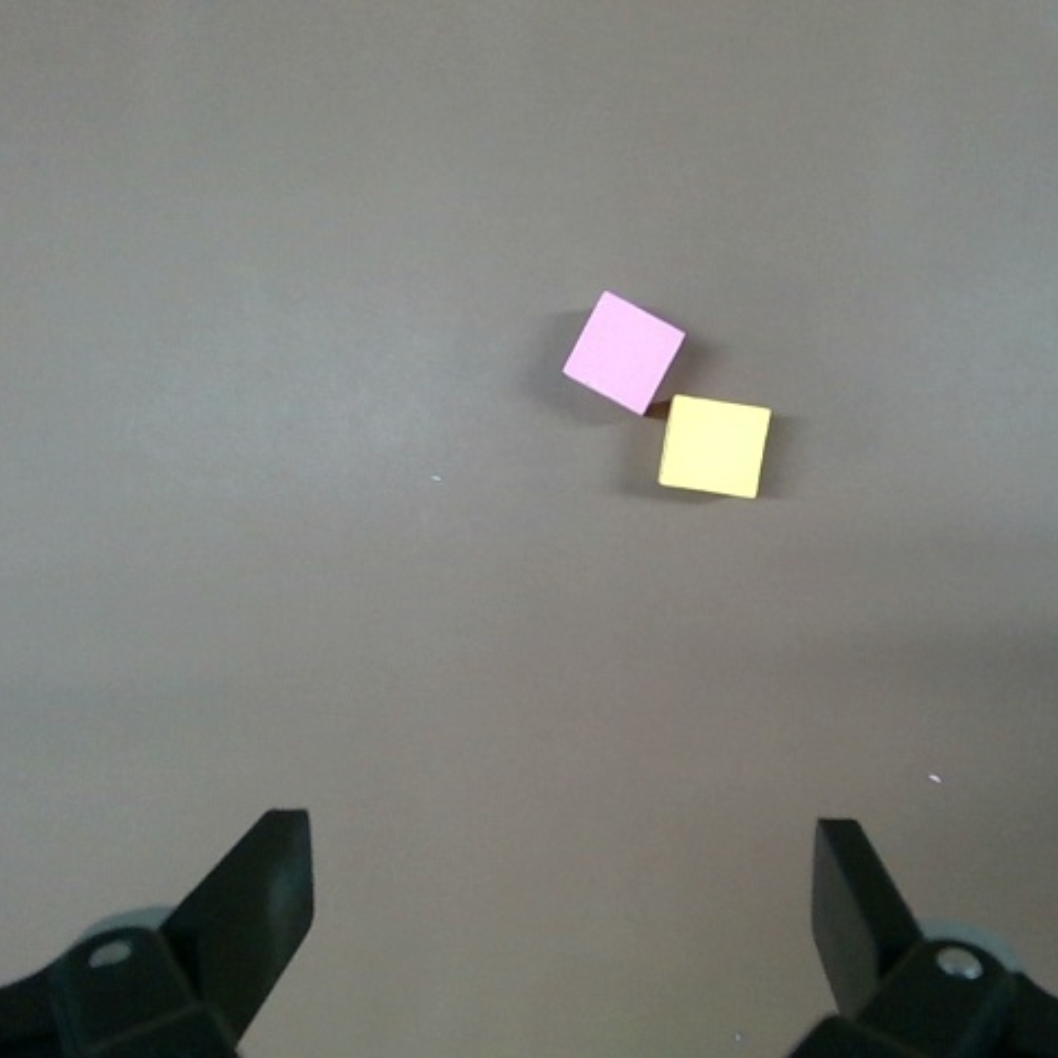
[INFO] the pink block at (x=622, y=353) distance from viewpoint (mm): 554
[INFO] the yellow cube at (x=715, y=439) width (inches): 2.5
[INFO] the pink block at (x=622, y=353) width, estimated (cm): 6.0
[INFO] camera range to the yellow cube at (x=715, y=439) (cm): 56.3
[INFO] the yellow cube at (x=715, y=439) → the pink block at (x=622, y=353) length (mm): 82
